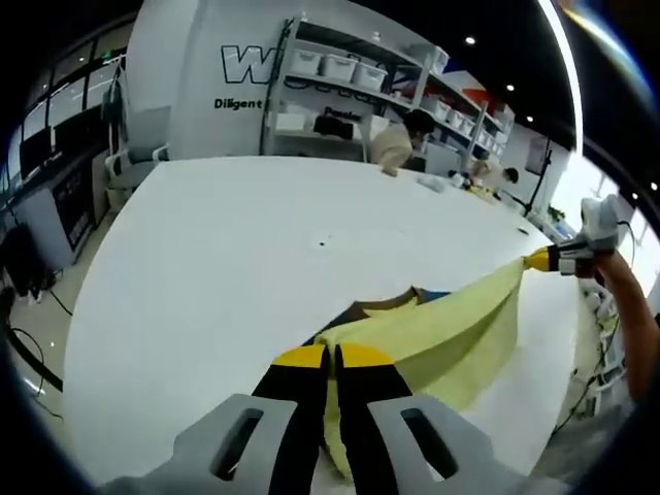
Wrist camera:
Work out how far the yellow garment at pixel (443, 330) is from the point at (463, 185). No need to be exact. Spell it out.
one hundred thirty-nine centimetres
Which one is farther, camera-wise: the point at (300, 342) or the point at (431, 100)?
the point at (431, 100)
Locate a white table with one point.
(258, 258)
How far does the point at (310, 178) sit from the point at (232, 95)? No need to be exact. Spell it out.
one hundred ninety-four centimetres
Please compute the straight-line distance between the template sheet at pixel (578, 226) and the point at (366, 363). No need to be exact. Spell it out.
no template sheet in view
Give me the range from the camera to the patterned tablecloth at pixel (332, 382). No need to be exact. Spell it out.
can't see any patterned tablecloth
